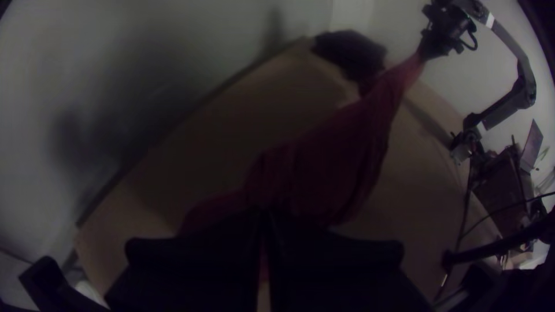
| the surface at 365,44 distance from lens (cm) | 62 |
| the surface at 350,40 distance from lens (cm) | 62 |
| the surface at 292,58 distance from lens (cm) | 61 |
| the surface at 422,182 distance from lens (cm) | 38 |
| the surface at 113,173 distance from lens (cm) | 48 |
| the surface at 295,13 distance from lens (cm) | 67 |
